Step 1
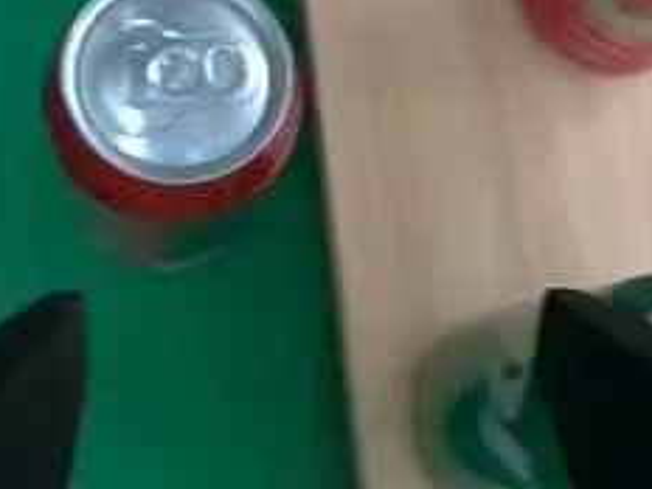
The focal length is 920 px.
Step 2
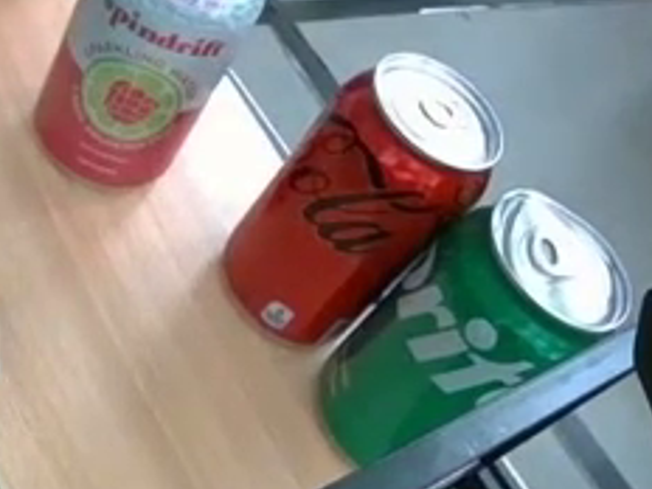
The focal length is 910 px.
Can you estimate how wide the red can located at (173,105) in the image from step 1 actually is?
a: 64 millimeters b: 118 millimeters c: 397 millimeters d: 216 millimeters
a

